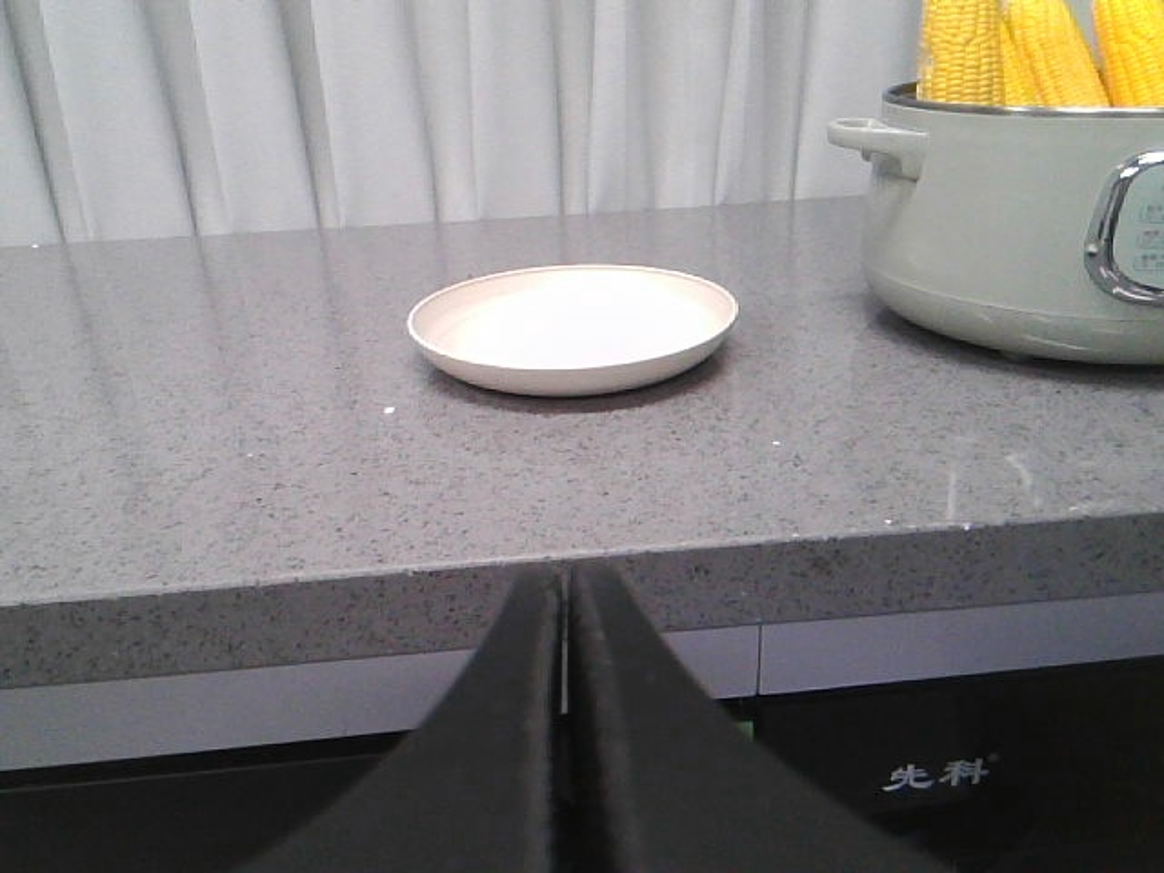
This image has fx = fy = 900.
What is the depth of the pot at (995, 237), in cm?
45.9
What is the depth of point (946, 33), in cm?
52.0
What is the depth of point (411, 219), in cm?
94.2
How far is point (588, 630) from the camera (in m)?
0.099
